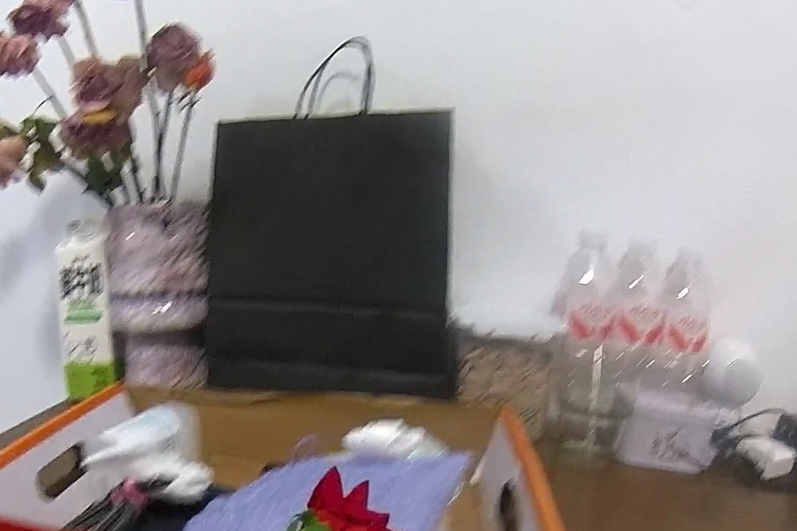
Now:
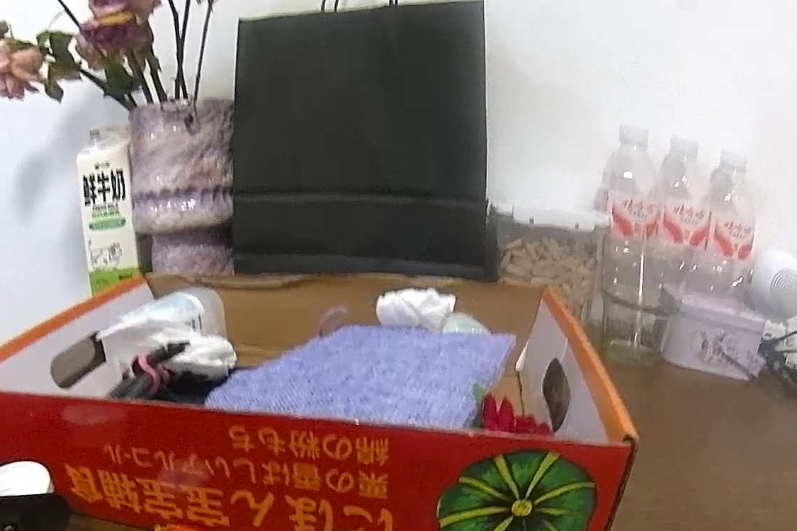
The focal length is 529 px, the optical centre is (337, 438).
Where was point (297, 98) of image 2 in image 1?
[270, 206]
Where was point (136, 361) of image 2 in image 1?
[118, 487]
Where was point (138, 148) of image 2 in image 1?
[116, 247]
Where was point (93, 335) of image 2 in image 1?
[75, 446]
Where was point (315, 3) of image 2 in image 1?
[290, 105]
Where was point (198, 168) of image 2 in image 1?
[172, 271]
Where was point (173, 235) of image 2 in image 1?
[148, 336]
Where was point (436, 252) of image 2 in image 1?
[399, 362]
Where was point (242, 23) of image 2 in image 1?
[220, 126]
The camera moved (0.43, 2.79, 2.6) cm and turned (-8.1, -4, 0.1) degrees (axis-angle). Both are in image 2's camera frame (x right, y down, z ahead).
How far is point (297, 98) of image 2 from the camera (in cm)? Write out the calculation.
Match in image 1: (270, 206)
Lens distortion: too large to triangulate
Depth by eye ~ 43.3 cm
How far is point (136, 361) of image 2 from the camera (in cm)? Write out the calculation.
Match in image 1: (118, 487)
Lens distortion: too large to triangulate
Depth by eye ~ 27.6 cm
